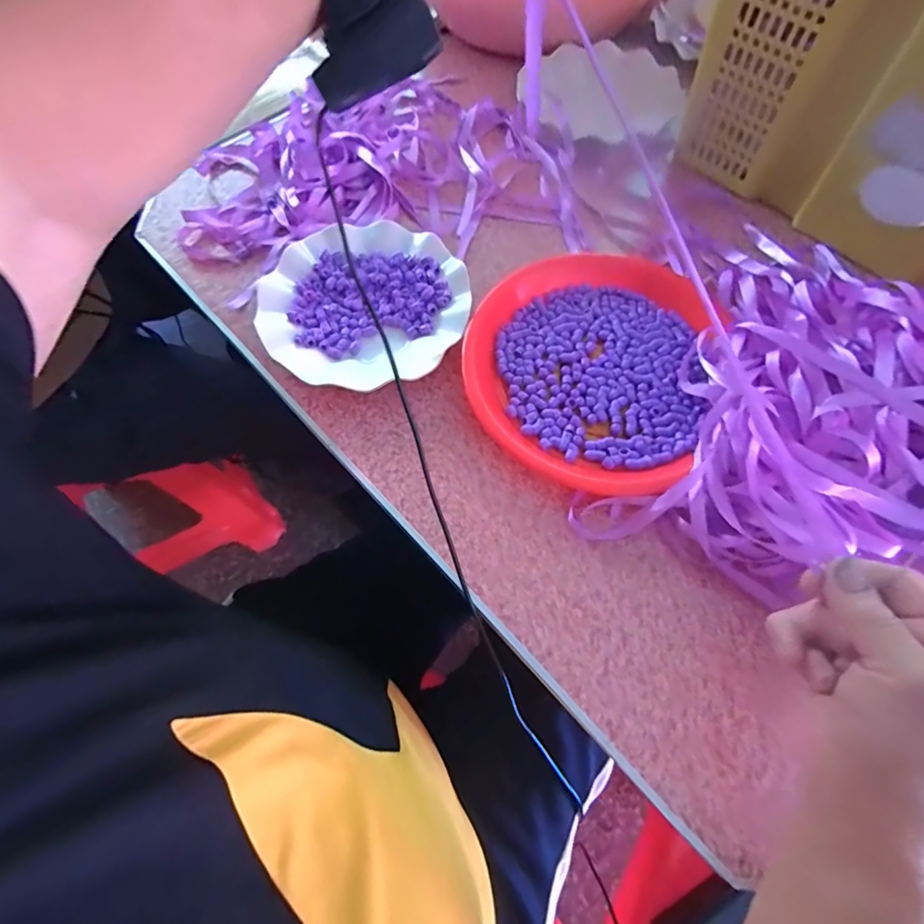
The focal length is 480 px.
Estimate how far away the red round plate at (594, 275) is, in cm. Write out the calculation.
Opposite edges: (468, 324), (709, 324)
Physical size ≈ 20.4 cm
Apparent size = 709 - 468 = 241 px
Distance from the camera = focal length × physical size / apparent size = 480 × 20.4 / 241 = 40.6 cm
